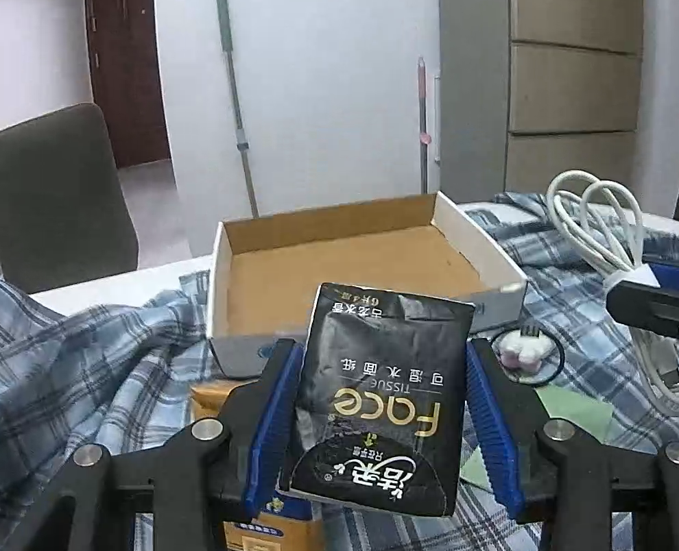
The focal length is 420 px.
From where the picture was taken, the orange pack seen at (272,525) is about 0.166m away.
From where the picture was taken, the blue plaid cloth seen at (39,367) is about 0.220m away.
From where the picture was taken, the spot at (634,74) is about 0.945m away.
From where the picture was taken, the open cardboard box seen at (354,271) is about 0.404m away.
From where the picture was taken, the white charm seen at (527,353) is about 0.258m away.
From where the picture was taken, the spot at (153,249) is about 2.211m away.
